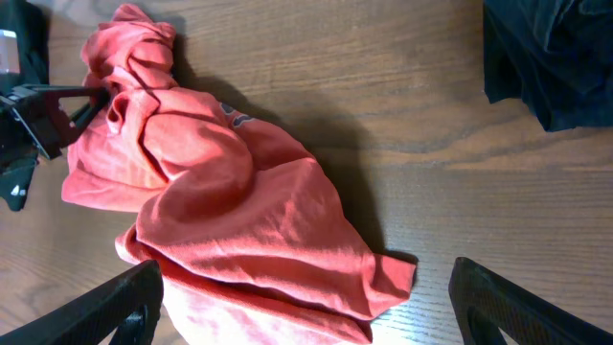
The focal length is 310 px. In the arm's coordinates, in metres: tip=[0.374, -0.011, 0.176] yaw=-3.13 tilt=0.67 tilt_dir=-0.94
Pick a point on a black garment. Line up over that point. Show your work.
Black garment: pixel (548, 36)
Where the gripper would land: (396, 232)
Offset right in the picture ≈ 0.090 m
Offset up in the picture ≈ 0.108 m
Picture right, in the arm's axes = (cos(yaw), sin(yaw)) = (cos(-3.13), sin(-3.13)) = (-1.000, -0.012)
Picture up, in the arm's axes = (-sin(yaw), cos(yaw)) = (0.012, -1.000)
Move = offset right × picture right + offset up × picture up = 0.090 × (-1.000, -0.012) + 0.108 × (0.012, -1.000) = (-0.089, -0.109) m
Goal = tip + move = (0.374, -0.011) + (-0.089, -0.109) = (0.285, -0.120) m
Length of the move = √((-0.089)² + (-0.109)²) = 0.141 m
Lined up before the move (within 0.02 m)? 0.141 ≥ 0.02, so no
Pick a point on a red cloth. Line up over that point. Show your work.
Red cloth: pixel (278, 279)
Where the gripper would land: (396, 232)
Offset right in the picture ≈ -0.066 m
Offset up in the picture ≈ -0.028 m
Picture right, in the arm's axes = (cos(yaw), sin(yaw)) = (cos(-3.13), sin(-3.13)) = (-1.000, -0.012)
Picture up, in the arm's axes = (-sin(yaw), cos(yaw)) = (0.012, -1.000)
Move = offset right × picture right + offset up × picture up = -0.066 × (-1.000, -0.012) + (-0.028) × (0.012, -1.000) = (0.066, 0.029) m
Goal = tip + move = (0.374, -0.011) + (0.066, 0.029) = (0.440, 0.018) m
Length of the move = √(0.066² + 0.029²) = 0.072 m
Lined up before the move (within 0.02 m)? 0.072 ≥ 0.02, so no
